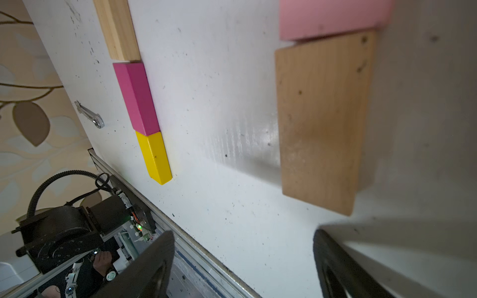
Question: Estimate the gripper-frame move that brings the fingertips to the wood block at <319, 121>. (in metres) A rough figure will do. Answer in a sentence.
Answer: The move that takes the tool tip to the wood block at <319, 121>, in its own frame, is 0.03 m right, 0.07 m up and 0.01 m back.

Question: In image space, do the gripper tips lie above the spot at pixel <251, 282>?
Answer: Yes.

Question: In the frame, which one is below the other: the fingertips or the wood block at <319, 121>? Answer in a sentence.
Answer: In the frame, the fingertips are below the wood block at <319, 121>.

